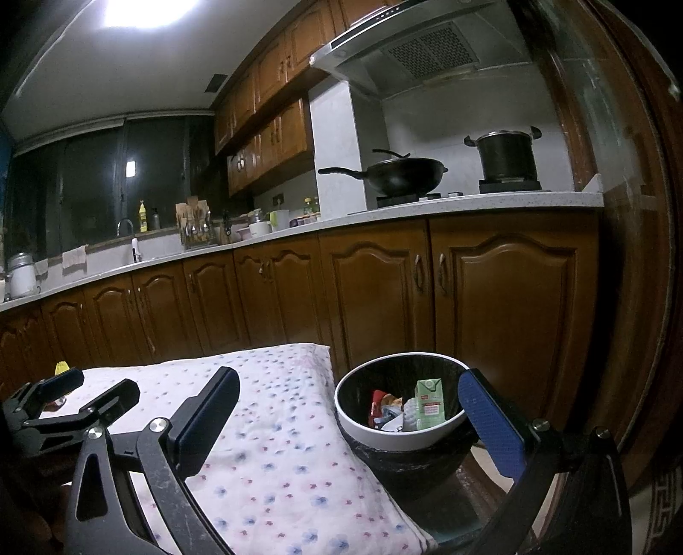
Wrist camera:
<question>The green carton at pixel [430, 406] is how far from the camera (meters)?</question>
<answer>0.295</answer>
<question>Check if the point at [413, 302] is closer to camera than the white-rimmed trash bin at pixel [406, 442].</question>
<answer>No.</answer>
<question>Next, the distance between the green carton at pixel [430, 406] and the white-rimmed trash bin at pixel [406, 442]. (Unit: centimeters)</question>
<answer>6.2</answer>
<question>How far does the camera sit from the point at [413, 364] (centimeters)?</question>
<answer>43.3</answer>
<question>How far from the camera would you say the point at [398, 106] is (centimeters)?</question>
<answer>114.7</answer>
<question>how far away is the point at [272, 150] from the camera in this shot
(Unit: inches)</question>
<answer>60.2</answer>
